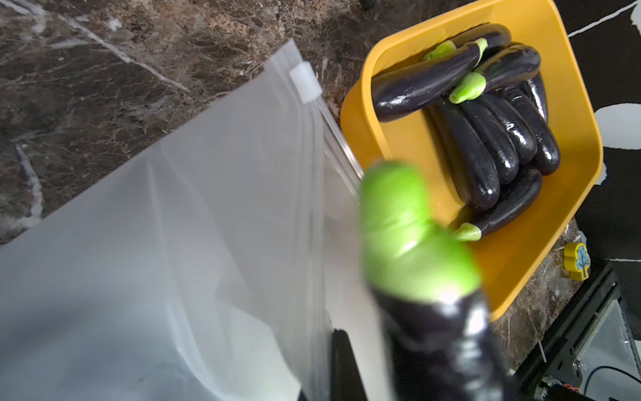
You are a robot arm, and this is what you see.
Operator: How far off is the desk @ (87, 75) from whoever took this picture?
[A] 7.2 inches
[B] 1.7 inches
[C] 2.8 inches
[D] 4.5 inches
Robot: A
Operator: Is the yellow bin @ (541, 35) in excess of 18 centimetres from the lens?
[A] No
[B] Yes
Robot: B
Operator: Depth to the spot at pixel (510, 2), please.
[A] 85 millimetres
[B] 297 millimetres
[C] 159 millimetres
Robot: B
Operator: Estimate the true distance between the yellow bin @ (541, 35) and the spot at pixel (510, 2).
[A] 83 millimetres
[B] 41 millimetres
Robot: A
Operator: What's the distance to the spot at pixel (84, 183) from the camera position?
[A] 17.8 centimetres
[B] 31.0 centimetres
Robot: A
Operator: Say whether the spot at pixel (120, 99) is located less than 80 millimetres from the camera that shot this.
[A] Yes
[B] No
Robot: B
